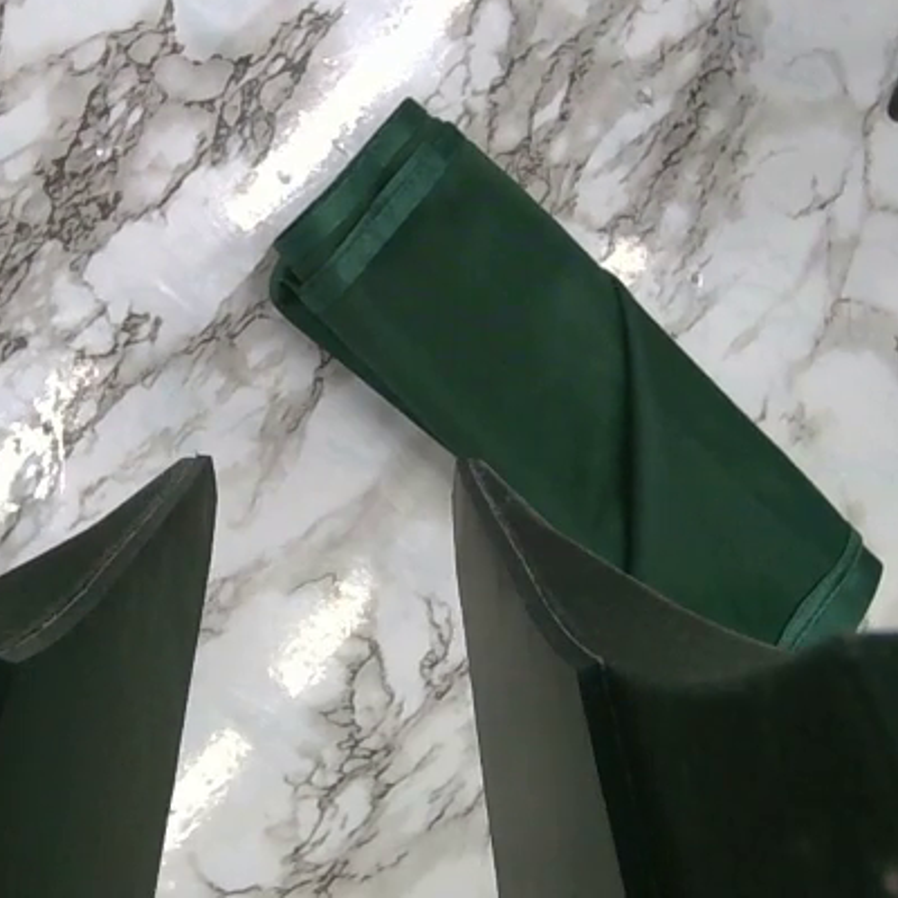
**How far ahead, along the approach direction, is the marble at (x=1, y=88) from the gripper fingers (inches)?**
Approx. 6 inches

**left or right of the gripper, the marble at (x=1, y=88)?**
Left

